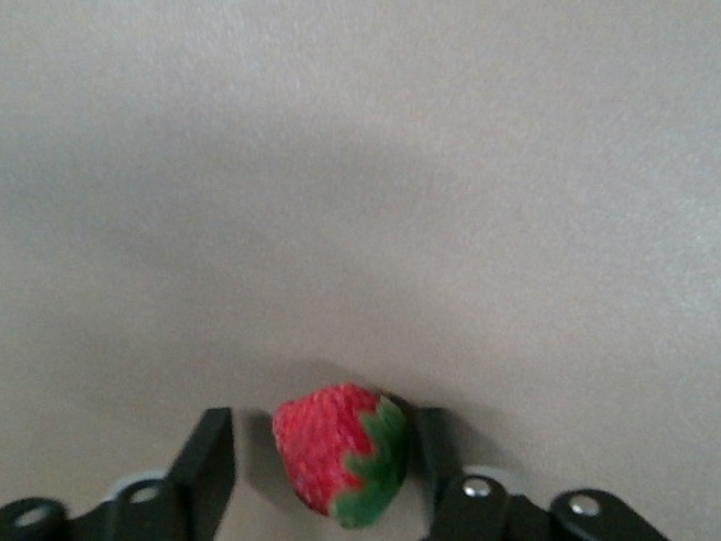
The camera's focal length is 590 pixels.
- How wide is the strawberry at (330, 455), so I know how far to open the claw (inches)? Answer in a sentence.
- Measured across, the strawberry at (330, 455) comes to 1.2 inches.
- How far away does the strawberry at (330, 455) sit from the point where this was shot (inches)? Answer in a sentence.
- Measured from the camera, the strawberry at (330, 455) is 5.1 inches away.
